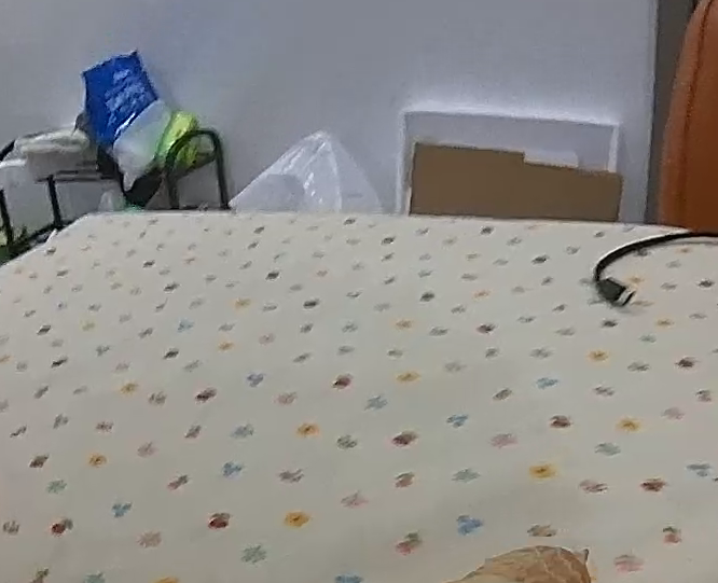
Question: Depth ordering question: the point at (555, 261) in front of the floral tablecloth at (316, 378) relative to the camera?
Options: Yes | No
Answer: No

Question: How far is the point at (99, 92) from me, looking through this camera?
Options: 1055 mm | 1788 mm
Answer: 1788 mm

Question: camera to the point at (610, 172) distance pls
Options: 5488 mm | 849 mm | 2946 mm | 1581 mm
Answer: 1581 mm

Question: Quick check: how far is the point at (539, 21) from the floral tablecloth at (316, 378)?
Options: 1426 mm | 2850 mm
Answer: 1426 mm

